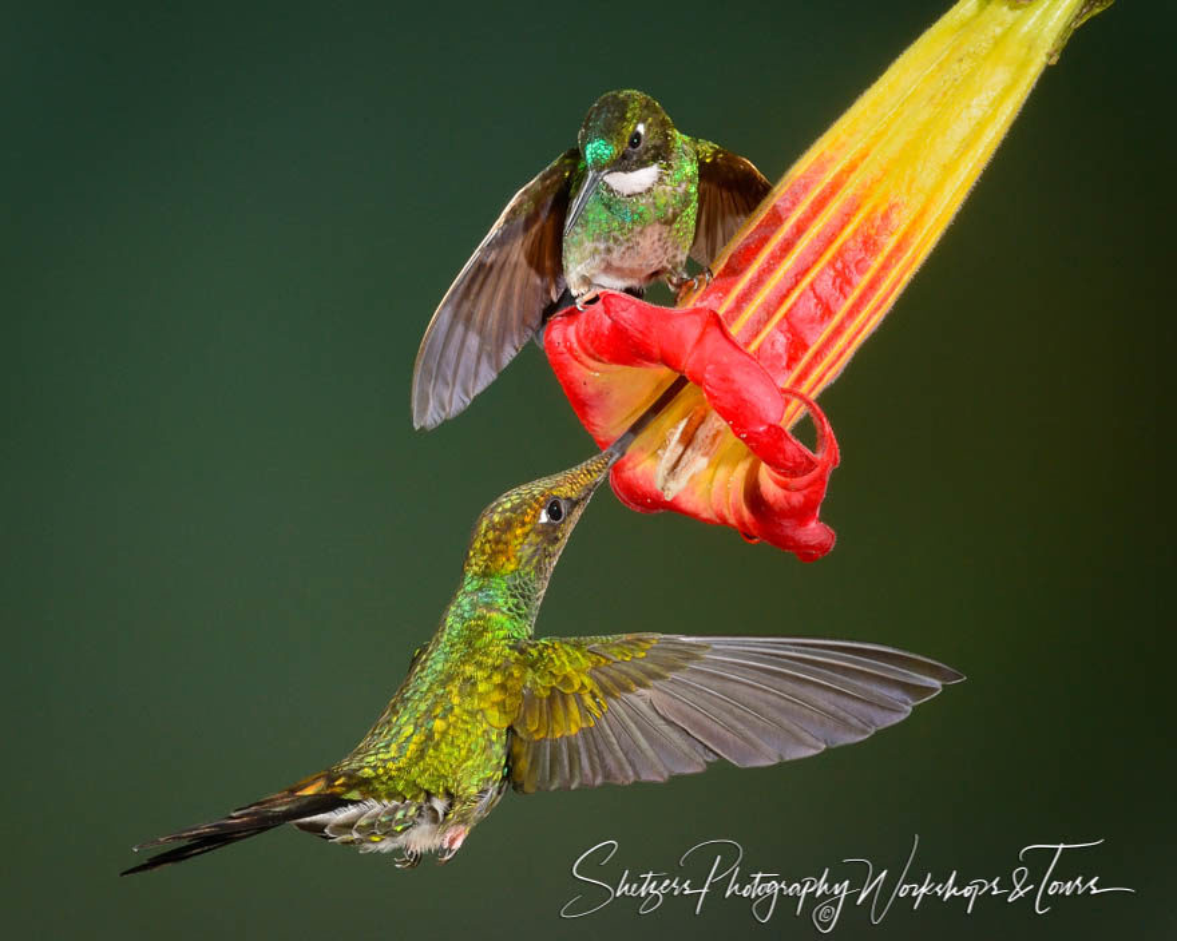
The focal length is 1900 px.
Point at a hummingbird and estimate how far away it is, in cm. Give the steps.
Pixel: (565, 706)
Opposite edges: (137, 846), (952, 673)
Size in the image = √((952 - 137)² + (846 - 673)²) = 833 px
True size ≈ 13.7 cm
Distance from the camera = focal length · true size / size in the image = 1900 · 13.7 / 833 = 31.2 cm
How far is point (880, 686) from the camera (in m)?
0.288
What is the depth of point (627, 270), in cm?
31.4
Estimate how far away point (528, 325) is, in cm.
33.3
